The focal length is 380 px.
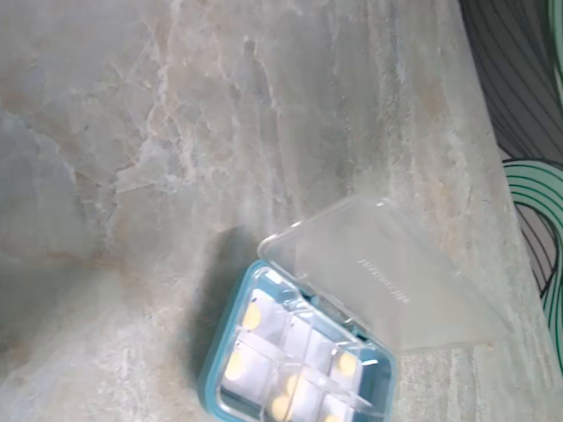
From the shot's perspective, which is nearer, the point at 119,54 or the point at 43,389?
the point at 43,389

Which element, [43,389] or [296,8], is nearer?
[43,389]

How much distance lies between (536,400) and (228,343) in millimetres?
371

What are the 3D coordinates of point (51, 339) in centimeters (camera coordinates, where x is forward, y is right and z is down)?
(12.7, -8.2, 4.3)

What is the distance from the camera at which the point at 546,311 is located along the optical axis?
49.2 centimetres

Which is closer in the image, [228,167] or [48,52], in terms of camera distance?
[48,52]

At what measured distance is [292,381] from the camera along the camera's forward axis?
0.617 feet

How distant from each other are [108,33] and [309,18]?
0.461 feet

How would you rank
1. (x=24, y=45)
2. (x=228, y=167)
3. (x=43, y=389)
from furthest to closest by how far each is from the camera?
(x=228, y=167) > (x=24, y=45) > (x=43, y=389)

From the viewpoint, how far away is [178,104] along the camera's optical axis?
0.18 m

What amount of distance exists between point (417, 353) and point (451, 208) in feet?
0.44

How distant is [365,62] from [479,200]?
0.584 ft

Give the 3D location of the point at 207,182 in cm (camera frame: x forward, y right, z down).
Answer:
(18.5, -3.6, -1.2)

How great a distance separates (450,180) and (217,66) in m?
0.23

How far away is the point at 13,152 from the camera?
136mm

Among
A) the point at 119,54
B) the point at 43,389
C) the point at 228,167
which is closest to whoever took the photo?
the point at 43,389

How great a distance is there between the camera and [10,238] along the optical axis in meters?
0.13

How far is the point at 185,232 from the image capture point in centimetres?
17.1

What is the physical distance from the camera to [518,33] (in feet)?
1.53

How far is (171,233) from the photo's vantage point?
6.55 inches

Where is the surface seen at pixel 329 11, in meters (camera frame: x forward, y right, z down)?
(0.281, 0.032, -0.128)

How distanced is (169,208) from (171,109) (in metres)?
0.04

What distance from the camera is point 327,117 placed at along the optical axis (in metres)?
0.26
